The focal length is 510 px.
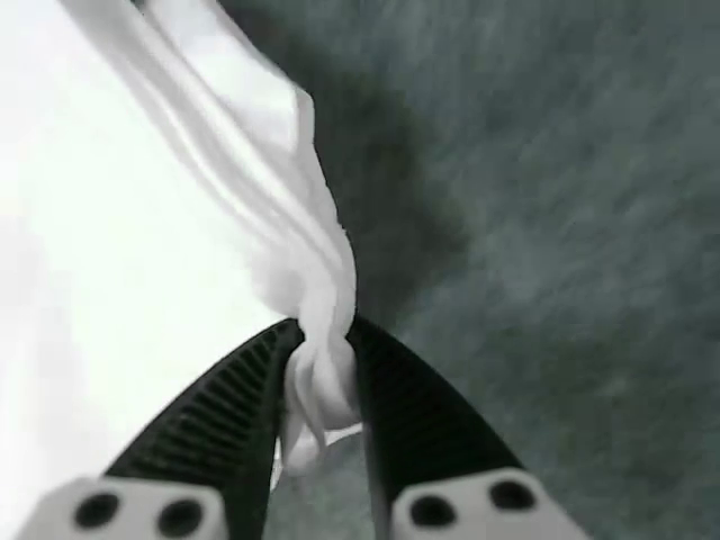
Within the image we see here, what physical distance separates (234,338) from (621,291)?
0.388ft

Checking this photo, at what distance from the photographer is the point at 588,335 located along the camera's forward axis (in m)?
0.161

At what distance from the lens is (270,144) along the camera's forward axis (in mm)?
141

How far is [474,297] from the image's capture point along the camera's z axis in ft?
0.520

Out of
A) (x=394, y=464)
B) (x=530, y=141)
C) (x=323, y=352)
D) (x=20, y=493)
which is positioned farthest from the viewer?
(x=20, y=493)

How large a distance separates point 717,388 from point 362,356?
0.411 feet

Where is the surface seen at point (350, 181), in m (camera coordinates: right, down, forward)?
(-0.001, -0.024, 0.151)

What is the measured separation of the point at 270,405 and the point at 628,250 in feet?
0.383

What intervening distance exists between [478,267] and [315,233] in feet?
0.172

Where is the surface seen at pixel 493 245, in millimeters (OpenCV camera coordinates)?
(42, -5, 154)

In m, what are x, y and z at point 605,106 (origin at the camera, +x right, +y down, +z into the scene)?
(0.071, -0.044, 0.144)

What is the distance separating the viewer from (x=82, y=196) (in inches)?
5.82

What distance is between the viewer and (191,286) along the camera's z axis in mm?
151

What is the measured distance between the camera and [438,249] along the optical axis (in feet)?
0.509

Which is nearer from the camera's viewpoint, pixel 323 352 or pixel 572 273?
pixel 323 352

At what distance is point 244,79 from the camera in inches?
5.46

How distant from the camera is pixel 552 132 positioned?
146mm

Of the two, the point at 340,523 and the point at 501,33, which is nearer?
the point at 501,33

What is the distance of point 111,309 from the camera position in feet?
0.515

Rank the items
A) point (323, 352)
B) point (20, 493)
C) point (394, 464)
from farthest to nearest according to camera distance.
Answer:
1. point (20, 493)
2. point (323, 352)
3. point (394, 464)

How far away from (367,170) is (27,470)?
0.148m

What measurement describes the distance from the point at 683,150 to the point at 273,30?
0.395 feet

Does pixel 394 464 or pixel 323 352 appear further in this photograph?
pixel 323 352
